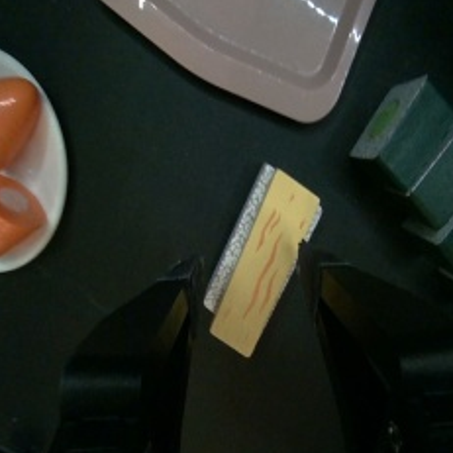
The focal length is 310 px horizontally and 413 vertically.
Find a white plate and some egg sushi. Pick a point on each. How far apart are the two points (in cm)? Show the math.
White plate: pixel (55, 187), depth ≈ 16.6 cm
Egg sushi: pixel (265, 285), depth ≈ 15.7 cm
Offset across the image ≈ 11.9 cm
Depth offset = 16.6 − 15.7 = 0.9 cm
Distance = √(offset across the image² + depth offset²) = √(11.9² + 0.9²) = 11.9 cm
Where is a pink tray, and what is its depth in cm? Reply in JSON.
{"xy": [240, 36], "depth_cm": 16.4}
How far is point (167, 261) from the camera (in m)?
0.182
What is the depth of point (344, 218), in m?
0.180
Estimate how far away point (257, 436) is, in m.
0.200
